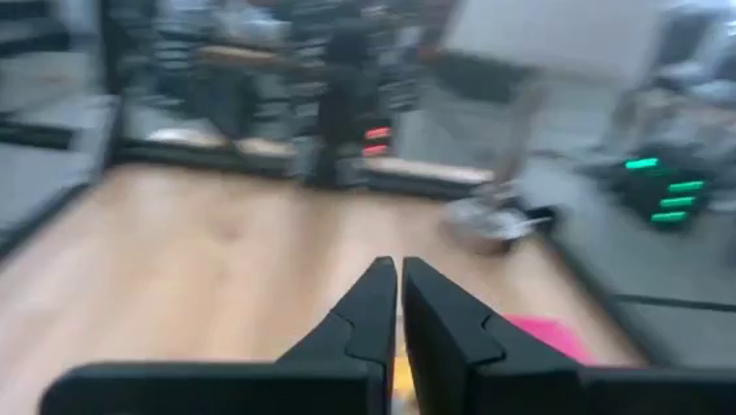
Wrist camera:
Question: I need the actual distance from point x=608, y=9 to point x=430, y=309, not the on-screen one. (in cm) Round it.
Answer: 53 cm

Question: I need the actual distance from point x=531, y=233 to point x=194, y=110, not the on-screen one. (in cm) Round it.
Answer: 63 cm

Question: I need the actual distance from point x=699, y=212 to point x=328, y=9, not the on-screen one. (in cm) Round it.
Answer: 351 cm

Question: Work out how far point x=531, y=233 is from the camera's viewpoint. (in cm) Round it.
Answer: 75 cm

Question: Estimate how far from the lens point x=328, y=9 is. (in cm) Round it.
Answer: 60 cm

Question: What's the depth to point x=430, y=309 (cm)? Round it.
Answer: 8 cm

